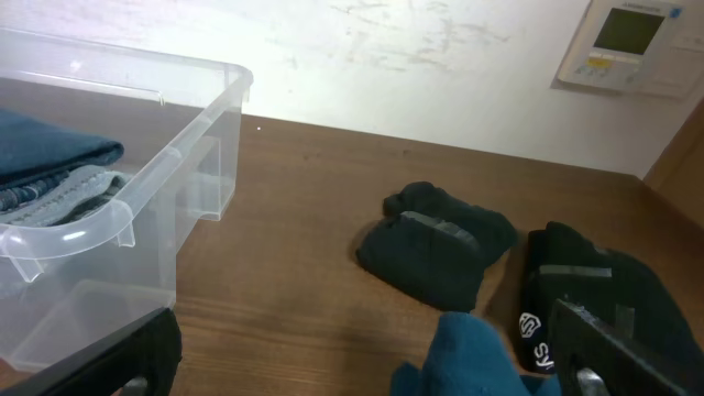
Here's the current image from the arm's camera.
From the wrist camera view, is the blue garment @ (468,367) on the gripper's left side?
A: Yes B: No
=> B
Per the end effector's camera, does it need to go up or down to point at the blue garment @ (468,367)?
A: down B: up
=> A
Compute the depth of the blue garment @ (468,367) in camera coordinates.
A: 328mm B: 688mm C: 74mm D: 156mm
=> D
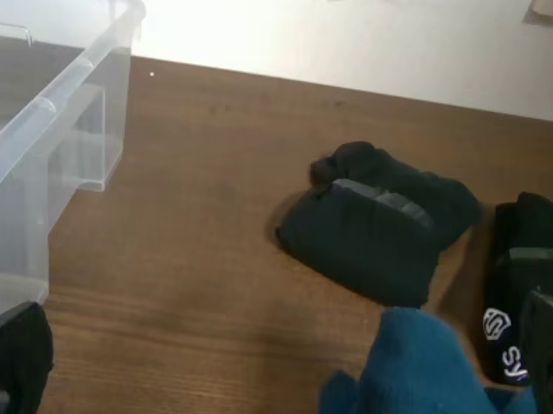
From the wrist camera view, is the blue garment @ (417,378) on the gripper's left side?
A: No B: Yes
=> A
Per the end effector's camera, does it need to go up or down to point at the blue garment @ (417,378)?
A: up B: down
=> B
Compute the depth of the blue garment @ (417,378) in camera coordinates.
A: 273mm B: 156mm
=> B
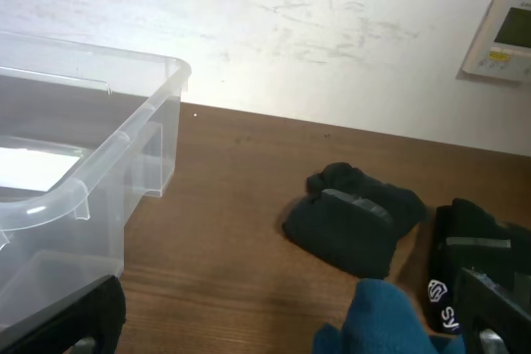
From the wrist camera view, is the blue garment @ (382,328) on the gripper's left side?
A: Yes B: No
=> B
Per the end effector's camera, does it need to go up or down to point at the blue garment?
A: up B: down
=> B
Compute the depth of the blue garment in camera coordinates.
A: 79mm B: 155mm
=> B
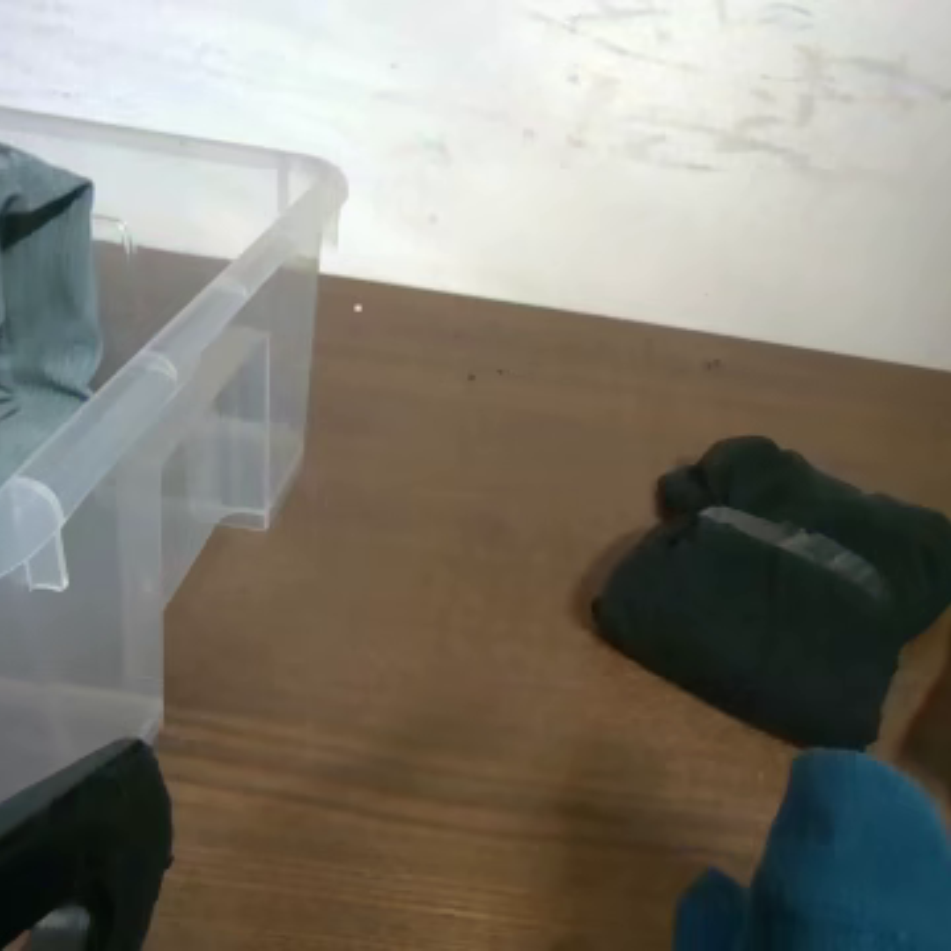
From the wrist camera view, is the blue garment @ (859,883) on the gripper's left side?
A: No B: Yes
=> A
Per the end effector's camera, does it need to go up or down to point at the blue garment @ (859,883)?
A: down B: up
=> A
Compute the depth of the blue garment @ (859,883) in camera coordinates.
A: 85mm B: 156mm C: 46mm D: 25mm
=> B
